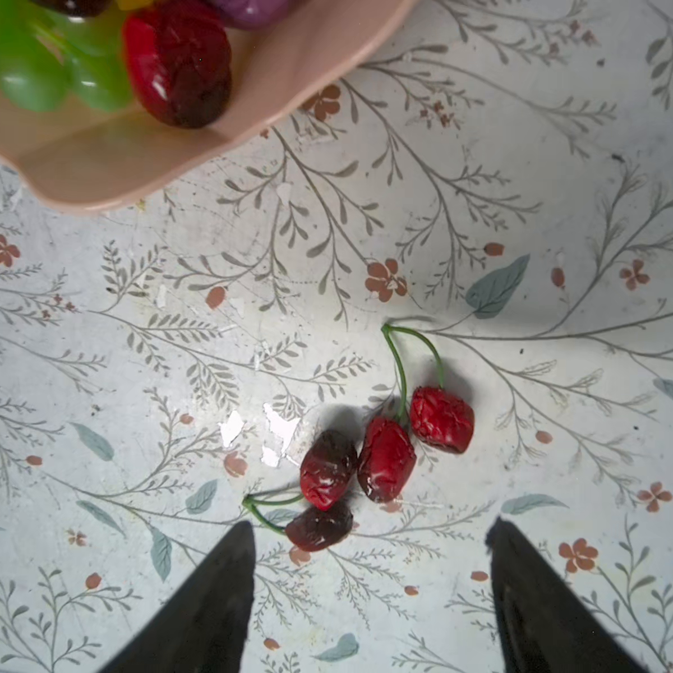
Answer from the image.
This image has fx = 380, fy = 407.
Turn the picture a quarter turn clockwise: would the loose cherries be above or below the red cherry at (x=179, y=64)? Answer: below
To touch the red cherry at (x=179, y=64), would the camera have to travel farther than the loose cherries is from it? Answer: no
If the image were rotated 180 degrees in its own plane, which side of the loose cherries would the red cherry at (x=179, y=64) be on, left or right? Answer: right
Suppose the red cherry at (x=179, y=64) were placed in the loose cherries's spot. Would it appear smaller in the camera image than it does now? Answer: yes
